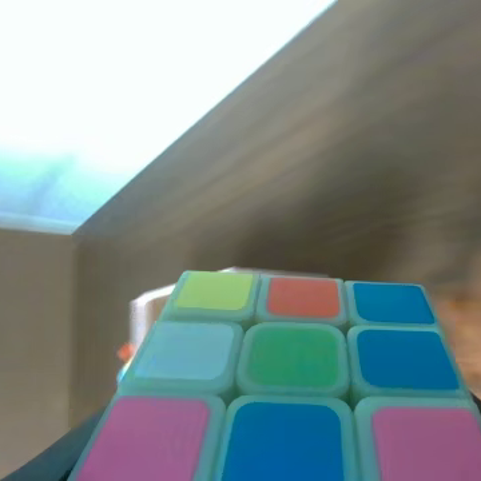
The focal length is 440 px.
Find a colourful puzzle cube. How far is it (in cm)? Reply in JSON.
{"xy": [289, 440], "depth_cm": 6.3}
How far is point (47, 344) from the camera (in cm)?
101.8
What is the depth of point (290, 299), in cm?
9.4
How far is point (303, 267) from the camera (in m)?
0.416
